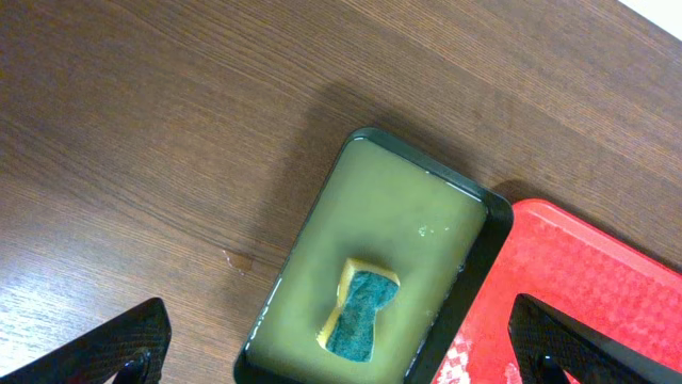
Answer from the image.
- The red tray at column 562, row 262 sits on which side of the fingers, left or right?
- right
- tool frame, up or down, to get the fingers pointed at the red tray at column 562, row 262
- Go down.
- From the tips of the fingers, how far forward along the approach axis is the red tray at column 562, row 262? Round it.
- 25 centimetres ahead.
